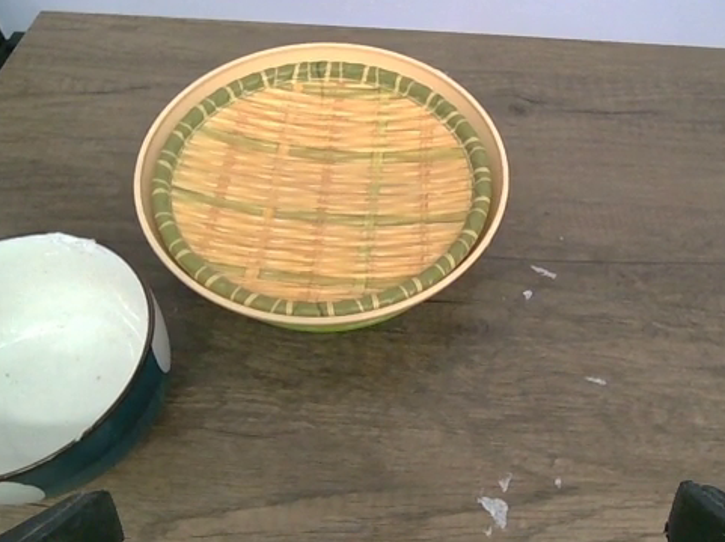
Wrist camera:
**distance from camera to pixel <623, 322> (centimeters)? Roughly is fine. Leave out the unit.**
31

**How far does the camera sit from pixel <211, 121> (centimeters)? Roughly is fine. Leave out the unit.**
35

**I'd like to know the distance between pixel <211, 121> and pixel <137, 473>. Measure in centimeters. Roughly is fine. Leave out the unit.**
20

**So how far away from us is pixel <342, 12> in this picture (centimeters)? Roughly is fine. Leave out the unit.**
48

**depth check: pixel <632, 262> beyond pixel <94, 428>?**
Yes

**Find the distance between pixel <137, 473> and the camera. Measure in centimeters. Roughly is fine. Leave out the unit.**
27

